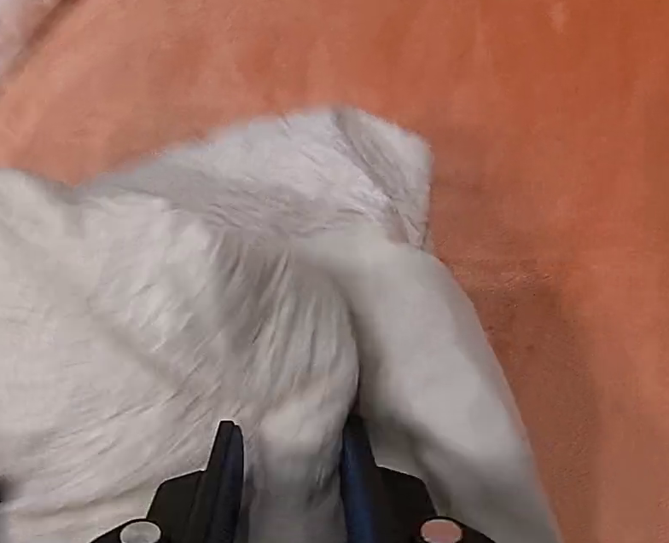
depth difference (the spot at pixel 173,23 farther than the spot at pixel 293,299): 289 mm
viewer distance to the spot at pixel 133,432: 130 mm
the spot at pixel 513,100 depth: 195 mm
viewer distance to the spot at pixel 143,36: 449 mm
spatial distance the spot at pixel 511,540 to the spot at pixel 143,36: 505 mm
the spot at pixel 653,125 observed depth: 158 mm
